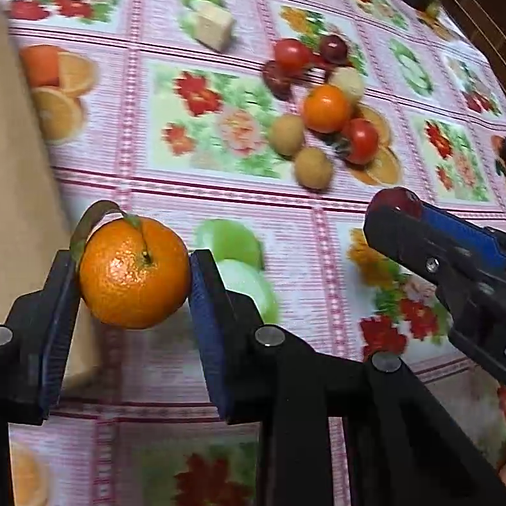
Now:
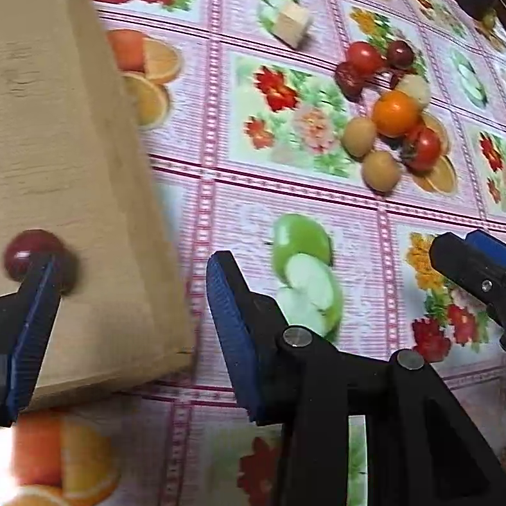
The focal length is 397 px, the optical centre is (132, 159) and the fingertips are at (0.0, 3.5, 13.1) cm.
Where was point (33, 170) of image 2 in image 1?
out of view
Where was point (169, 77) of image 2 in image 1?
[84, 89]
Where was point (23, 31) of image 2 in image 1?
out of view
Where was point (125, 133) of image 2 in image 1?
[32, 150]
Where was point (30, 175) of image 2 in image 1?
out of view
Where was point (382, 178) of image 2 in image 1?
[315, 175]
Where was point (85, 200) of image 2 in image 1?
out of view
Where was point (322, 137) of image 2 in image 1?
[247, 138]
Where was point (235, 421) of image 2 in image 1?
[166, 438]
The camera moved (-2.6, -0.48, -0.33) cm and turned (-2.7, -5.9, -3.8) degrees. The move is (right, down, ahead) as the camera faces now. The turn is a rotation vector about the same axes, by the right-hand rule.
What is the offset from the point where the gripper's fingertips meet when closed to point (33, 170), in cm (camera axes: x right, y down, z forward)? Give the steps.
Same point in image 1: out of view, so can't triangulate
Estimated depth ≈ 20.8 cm
Right of the camera = (x − centre x) × depth / focal length = (33 − 132) × 20.8 / 397 = -5.2 cm
Down from the camera = (y − centre y) × depth / focal length = (170 − 159) × 20.8 / 397 = 0.6 cm
From the fingertips = (right, down, depth) − fingertips = (-5.2, 0.6, 20.8) − (0.0, 3.5, 13.1) = (-5.2, -2.9, 7.7) cm
If I closed now, would that point be between the fingertips? no
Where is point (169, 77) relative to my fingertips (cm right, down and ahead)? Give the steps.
Same point in image 1: (84, 89)
Lens distortion: small
Without the rotation = (84, 89) rotated by (2.7, 5.9, 3.8) degrees = (130, 68)
Parallax in x = 130 − 169 = -39 px
Pixels from centre = 130 − 132 = -2 px
Depth = (focal length × move right − pixels from centre × move ahead) / parallax = (397 × (-2.6) − (-2) × (-0.33)) / (-39) = (-1032.2 − 0.66) / (-39) = -1032.86 / (-39) = 26.5 cm
Right of the camera = (x − centre x) × depth / focal length = (169 − 132) × 26.5 / 397 = 2.5 cm
Down from the camera = (y − centre y) × depth / focal length = (77 − 159) × 26.5 / 397 = -5.5 cm
From the fingertips = (right, down, depth) − fingertips = (2.5, -5.5, 26.5) − (0.0, 3.5, 13.1) = (2.5, -9.0, 13.4) cm
If I closed now, would that point be between the fingertips? no
